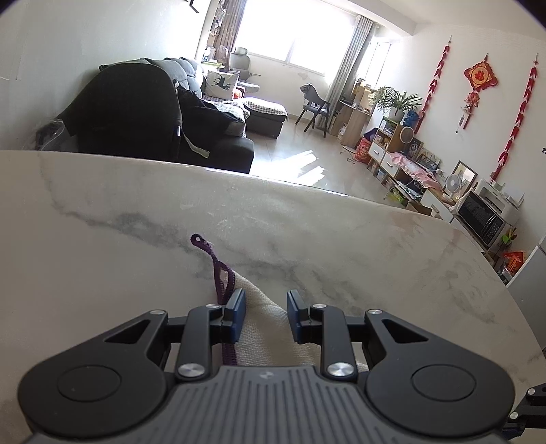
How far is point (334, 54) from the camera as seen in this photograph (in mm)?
3688

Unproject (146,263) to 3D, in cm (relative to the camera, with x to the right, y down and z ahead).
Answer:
(-9.0, 2.1, 17.5)

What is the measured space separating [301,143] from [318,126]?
1227 mm

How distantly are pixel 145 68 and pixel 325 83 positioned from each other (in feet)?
14.03

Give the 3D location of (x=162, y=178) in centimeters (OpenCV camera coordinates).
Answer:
(-12.0, -6.5, 27.1)

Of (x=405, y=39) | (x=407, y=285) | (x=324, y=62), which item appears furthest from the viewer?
(x=324, y=62)

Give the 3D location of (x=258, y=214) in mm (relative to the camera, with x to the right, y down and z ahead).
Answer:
(-9, -22, 267)

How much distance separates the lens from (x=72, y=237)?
16.7 cm

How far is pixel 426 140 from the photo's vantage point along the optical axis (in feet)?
8.19

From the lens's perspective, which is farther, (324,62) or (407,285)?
(324,62)

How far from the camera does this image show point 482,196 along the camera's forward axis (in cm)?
150.9

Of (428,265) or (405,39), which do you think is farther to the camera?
(405,39)

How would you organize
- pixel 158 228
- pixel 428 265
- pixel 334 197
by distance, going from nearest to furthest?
pixel 158 228
pixel 428 265
pixel 334 197

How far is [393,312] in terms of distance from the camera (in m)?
0.21

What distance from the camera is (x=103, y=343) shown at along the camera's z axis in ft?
0.20

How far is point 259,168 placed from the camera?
2239 mm

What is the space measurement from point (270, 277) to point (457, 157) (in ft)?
9.37

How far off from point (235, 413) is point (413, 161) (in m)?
3.21

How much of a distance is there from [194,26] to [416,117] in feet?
9.87

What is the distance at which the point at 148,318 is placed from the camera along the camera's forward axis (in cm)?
8.3

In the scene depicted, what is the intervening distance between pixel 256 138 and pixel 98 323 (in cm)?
298.8

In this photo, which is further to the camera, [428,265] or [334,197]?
[334,197]

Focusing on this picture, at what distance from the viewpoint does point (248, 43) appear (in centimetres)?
352.8
